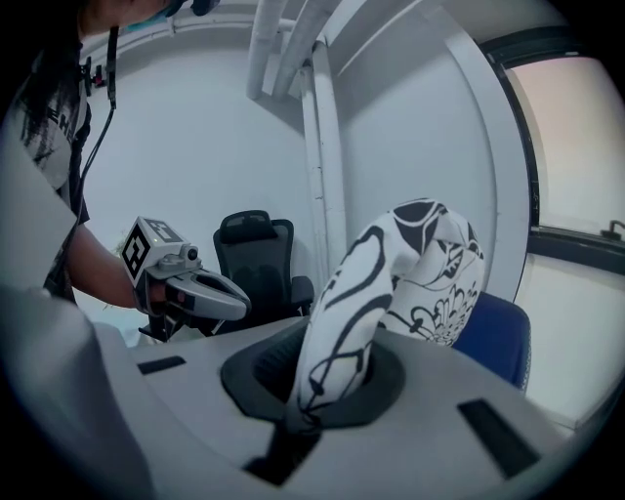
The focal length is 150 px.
Give the depth of the spot at [297, 137] relative to the camera. (in centimeters) Answer: 98.6 centimetres
Distance, the spot at [288, 206] to the spot at [264, 145] (centimeters)? Answer: 49.2 centimetres
Length of the straight line joining the spot at [200, 141] and the spot at [287, 229] (centimeters)? Answer: 89.5 centimetres
Please compare the spot at [410, 135] and the spot at [264, 145] and say which is nearer to the camera. Answer: the spot at [410, 135]
What's the straight distance from the spot at [224, 237] over to the spot at [410, 135] (centimeters)? Answer: 104.0 centimetres
Which has the lower depth value, the spot at [287, 229] or the spot at [288, 206]? Answer: the spot at [287, 229]
